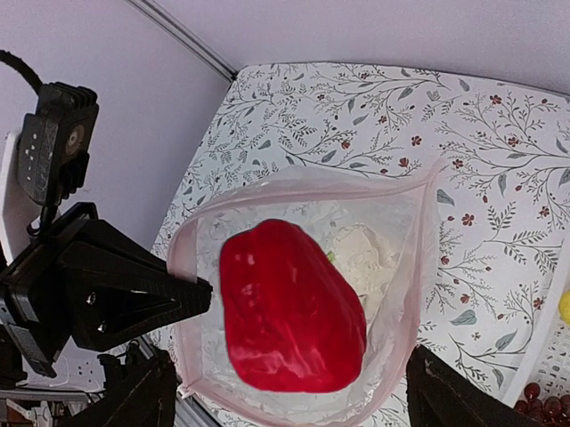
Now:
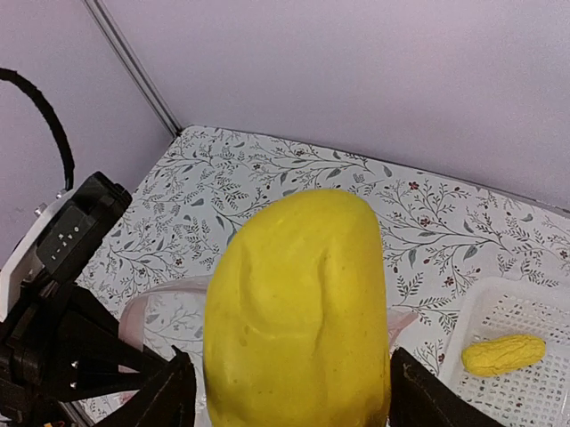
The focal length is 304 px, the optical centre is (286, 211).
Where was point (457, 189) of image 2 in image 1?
[544, 101]
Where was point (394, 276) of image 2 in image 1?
[484, 206]
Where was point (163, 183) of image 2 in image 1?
[227, 131]
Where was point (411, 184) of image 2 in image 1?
[492, 98]
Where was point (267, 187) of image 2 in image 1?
[335, 117]
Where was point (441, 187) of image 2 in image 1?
[526, 99]
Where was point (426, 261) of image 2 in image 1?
[518, 188]
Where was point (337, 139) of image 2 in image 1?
[403, 55]
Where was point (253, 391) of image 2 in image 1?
moved
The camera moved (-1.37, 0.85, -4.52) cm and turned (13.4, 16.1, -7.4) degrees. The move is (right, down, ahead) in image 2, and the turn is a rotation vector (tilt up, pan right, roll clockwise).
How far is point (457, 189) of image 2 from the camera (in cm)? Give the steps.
Same point in image 1: (544, 101)
Lens distortion: too large to triangulate
Depth ≈ 47.1 cm
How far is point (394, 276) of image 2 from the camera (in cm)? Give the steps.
Same point in image 1: (484, 206)
Lens distortion: too large to triangulate
Depth ≈ 42.6 cm
